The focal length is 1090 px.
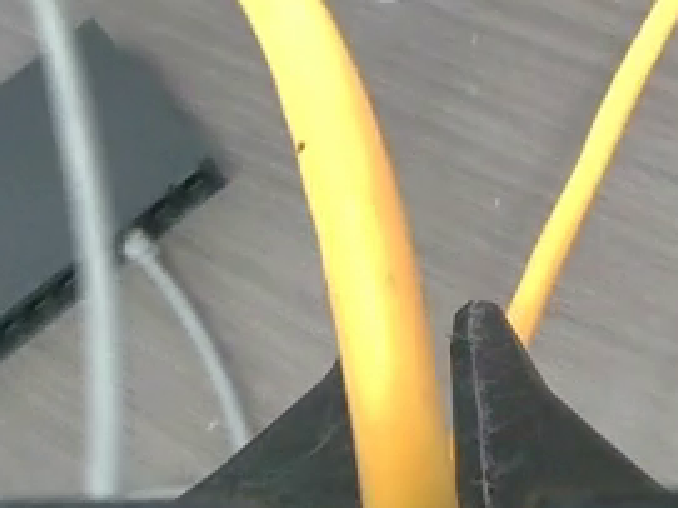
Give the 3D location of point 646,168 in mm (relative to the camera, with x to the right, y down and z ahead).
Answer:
(120, -33, 408)

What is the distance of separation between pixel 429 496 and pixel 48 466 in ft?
1.22

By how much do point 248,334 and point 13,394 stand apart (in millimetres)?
98

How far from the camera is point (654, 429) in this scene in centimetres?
36.9

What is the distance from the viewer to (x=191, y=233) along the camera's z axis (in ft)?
1.49

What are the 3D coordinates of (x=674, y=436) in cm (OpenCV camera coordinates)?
(11.6, 6.3, 36.6)

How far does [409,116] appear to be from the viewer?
0.45m

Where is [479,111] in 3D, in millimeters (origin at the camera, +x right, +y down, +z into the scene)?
(59, -59, 440)

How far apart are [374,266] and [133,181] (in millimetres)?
363

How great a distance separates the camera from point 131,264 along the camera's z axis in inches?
17.89

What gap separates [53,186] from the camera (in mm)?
454

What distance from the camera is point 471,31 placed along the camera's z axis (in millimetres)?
457

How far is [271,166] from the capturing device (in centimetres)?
45.7

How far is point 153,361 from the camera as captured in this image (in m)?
0.43

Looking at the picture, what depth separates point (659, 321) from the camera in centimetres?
38.4
